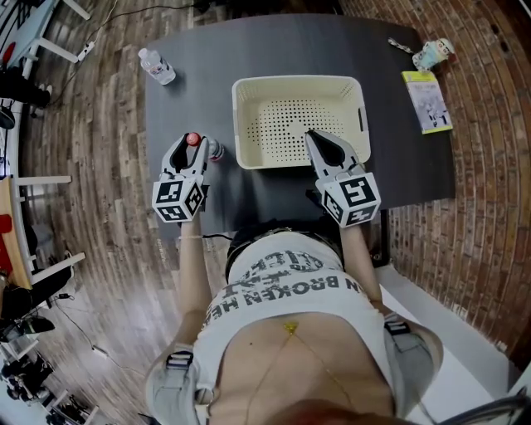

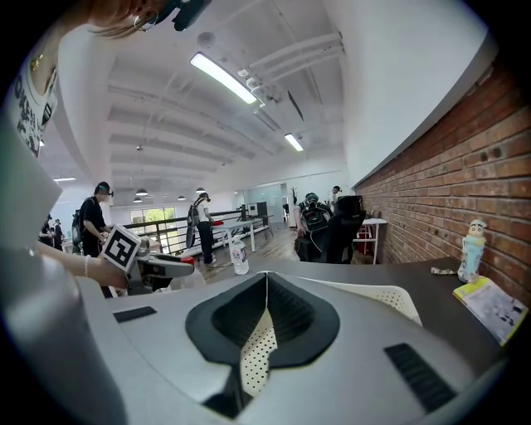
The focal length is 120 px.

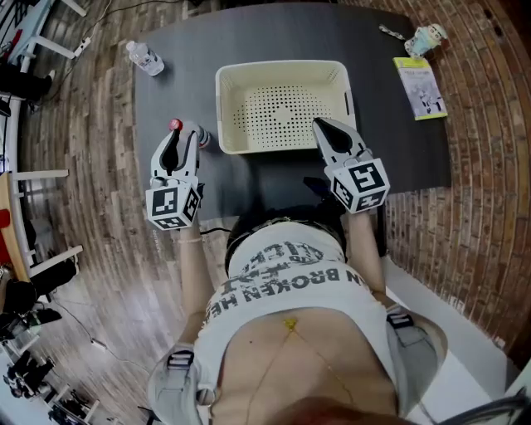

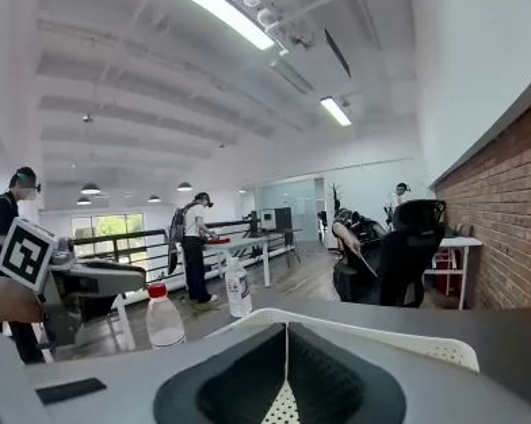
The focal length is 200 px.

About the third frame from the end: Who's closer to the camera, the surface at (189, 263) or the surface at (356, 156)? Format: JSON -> {"value": "surface at (189, 263)"}
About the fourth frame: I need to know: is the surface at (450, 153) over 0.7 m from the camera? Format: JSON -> {"value": true}
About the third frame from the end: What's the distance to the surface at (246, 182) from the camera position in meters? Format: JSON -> {"value_m": 5.65}
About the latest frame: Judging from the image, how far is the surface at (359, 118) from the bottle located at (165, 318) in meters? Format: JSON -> {"value_m": 5.21}
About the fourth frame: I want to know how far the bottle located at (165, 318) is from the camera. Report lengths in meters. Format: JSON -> {"value_m": 0.33}
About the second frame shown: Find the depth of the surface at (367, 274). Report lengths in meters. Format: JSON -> {"value_m": 0.42}
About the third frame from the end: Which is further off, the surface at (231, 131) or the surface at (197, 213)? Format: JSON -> {"value": "surface at (231, 131)"}
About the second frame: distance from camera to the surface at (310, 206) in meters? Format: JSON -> {"value_m": 1.57}
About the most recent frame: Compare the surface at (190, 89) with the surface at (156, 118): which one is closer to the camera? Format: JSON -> {"value": "surface at (190, 89)"}
